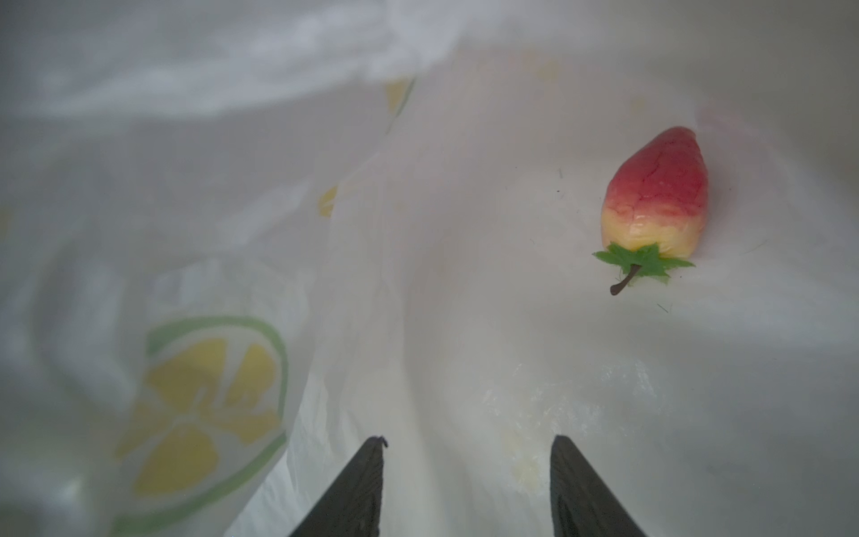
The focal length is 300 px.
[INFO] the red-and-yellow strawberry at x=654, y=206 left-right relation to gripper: right
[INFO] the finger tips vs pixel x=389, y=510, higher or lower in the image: higher
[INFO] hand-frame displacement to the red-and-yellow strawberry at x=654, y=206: 10.6 cm to the right, 4.8 cm up, 8.3 cm forward
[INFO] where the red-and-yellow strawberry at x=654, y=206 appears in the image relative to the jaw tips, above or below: above
